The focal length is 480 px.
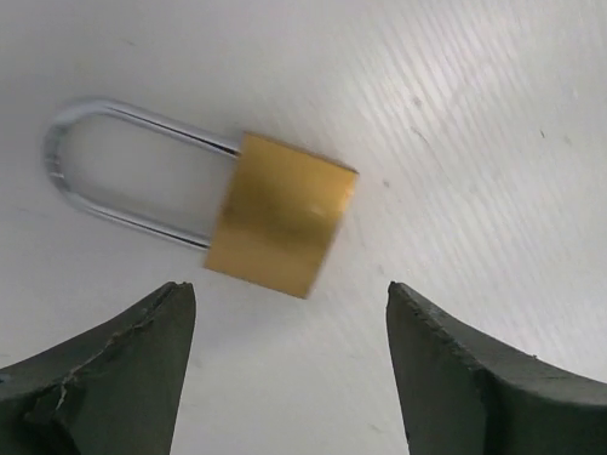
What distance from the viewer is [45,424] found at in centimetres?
6.0

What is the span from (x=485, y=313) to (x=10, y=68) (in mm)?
219

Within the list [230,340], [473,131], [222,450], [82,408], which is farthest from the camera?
[222,450]

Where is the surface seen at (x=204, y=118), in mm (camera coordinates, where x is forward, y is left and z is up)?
(180, 38, 41)

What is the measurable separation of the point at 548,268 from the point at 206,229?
0.15 metres

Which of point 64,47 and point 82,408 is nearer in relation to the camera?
point 82,408

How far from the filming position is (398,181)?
0.19m

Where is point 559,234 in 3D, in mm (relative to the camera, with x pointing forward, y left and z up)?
(208, -111, -3)

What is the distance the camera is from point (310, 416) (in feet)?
0.76

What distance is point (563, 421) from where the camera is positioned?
0.05 m

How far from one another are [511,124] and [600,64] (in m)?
0.04

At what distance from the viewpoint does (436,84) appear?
0.599 ft

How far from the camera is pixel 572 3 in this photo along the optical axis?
177 mm

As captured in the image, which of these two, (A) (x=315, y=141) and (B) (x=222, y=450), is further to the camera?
(B) (x=222, y=450)

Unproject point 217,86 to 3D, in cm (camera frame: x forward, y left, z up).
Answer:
(17.6, 3.2, 5.2)

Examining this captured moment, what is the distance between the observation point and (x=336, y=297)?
8.26 inches

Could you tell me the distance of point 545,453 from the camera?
5.5 centimetres

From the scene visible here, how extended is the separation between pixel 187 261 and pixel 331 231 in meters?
0.06

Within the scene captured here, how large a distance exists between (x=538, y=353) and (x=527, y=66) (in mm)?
133

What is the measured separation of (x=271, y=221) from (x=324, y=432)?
0.12 metres

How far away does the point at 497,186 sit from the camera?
198mm

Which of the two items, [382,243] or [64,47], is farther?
[382,243]

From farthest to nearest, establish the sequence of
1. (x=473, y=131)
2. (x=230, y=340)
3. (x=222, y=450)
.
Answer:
(x=222, y=450)
(x=230, y=340)
(x=473, y=131)
